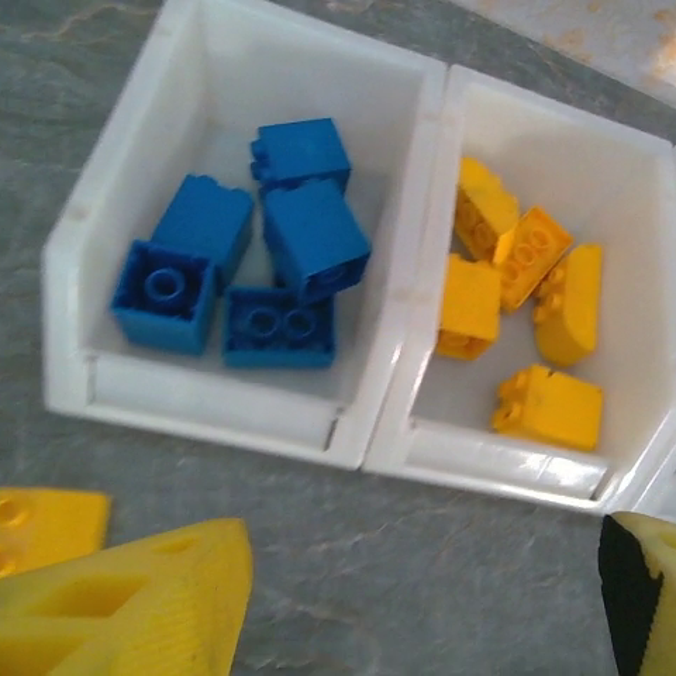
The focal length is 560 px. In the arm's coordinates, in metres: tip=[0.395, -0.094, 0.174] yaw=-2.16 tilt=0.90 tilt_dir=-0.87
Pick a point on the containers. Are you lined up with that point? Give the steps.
Containers: at (435, 227)
Spot straight below the gripper: (301, 561)
Gap right in the picture ≈ 0.033 m
Gap up in the picture ≈ 0.122 m
Picture right, in the arm's axes = (cos(yaw), sin(yaw)) = (cos(-2.16), sin(-2.16)) = (-0.556, -0.831)
Picture up, in the arm's axes = (-sin(yaw), cos(yaw)) = (0.831, -0.556)
Move = gap right * picture right + gap up * picture up = 0.033 * (-0.556, -0.831) + 0.122 * (0.831, -0.556) = (0.083, -0.095) m
Target = tip + move = (0.395, -0.094) + (0.083, -0.095) = (0.478, -0.189) m
Length of the move = sqrt(0.083^2 + (-0.095)^2) = 0.126 m
Lined up (within 0.02 m)? 0.126 >= 0.02, so no
